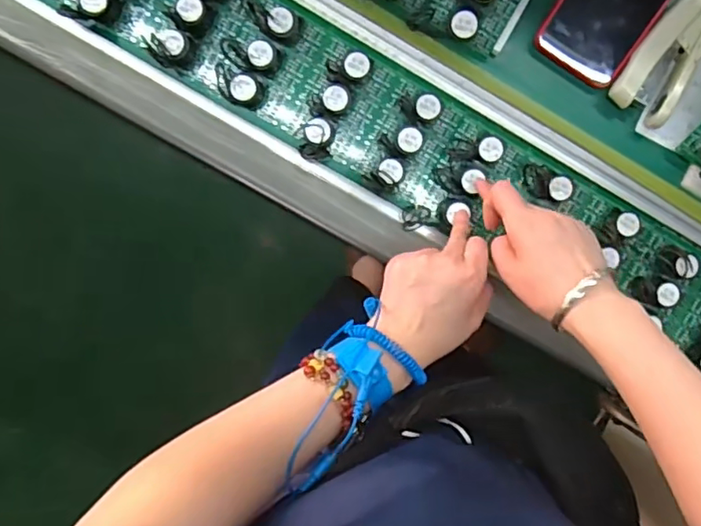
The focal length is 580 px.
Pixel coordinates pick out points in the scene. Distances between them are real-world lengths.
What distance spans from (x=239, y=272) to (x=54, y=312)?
1.289 ft

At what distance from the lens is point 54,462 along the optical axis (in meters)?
1.311

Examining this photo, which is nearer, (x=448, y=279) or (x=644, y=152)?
(x=448, y=279)

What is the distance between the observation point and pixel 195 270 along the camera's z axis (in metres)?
1.402

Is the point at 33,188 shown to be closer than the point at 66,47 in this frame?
No

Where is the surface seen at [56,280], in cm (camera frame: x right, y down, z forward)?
(-60.0, 3.3, 126.1)

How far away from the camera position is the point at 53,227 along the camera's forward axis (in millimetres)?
1246

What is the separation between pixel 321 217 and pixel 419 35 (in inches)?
7.01

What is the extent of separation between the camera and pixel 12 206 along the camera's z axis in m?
1.212

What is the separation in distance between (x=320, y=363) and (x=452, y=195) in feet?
0.667

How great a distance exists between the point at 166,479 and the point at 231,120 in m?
0.289

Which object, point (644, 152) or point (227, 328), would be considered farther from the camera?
point (227, 328)

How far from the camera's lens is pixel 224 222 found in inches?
55.81

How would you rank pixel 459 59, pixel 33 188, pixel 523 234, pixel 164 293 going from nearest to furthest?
1. pixel 523 234
2. pixel 459 59
3. pixel 33 188
4. pixel 164 293

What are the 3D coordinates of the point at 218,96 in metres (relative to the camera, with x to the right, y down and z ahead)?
(-0.111, -0.143, 0.499)

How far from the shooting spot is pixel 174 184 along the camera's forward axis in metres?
1.349

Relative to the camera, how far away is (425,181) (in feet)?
1.669

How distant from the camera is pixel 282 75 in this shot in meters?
0.499

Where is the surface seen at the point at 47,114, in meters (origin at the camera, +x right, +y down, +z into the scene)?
(-0.602, -0.300, 1.207)

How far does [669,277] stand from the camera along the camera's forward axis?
0.512m

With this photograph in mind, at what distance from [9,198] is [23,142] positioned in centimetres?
11.4

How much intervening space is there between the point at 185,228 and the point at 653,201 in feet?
3.572

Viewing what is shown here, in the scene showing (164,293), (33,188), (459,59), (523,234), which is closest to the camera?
(523,234)
